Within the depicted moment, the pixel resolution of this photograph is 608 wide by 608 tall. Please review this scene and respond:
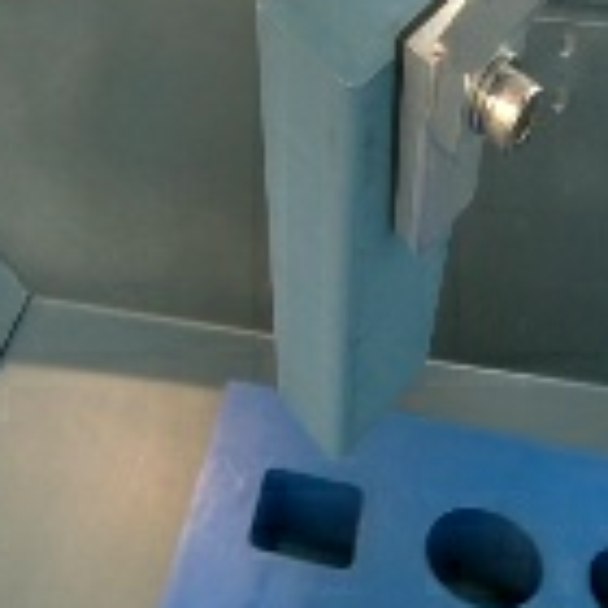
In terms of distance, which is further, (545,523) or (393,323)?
(545,523)

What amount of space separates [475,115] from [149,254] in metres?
0.300

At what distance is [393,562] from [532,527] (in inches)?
2.26

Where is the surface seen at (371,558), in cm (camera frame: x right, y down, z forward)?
(2.7, 7.5, 26.8)

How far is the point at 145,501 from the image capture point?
0.344 meters

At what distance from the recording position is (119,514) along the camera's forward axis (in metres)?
0.341

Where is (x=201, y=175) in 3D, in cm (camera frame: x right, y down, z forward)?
(-5.3, -5.1, 36.2)

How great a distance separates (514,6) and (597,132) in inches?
9.01

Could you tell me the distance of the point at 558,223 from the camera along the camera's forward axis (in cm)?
32.9

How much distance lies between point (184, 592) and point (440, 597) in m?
0.098

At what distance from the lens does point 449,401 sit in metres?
0.362

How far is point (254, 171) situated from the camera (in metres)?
0.355

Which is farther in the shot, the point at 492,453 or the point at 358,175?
the point at 492,453

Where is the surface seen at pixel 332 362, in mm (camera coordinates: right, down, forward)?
(7, 11, 165)

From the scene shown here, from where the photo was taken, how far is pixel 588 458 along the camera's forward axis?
28.3 centimetres

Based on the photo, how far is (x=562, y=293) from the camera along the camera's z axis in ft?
1.130

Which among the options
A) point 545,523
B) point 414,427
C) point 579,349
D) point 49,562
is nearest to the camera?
point 545,523

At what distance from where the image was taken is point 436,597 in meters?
0.257

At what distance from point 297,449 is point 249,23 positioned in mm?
152

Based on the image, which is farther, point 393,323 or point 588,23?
point 588,23

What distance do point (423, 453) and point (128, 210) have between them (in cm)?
19.5

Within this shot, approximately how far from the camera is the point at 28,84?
36.3 cm

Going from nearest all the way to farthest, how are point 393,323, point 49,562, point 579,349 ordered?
1. point 393,323
2. point 49,562
3. point 579,349
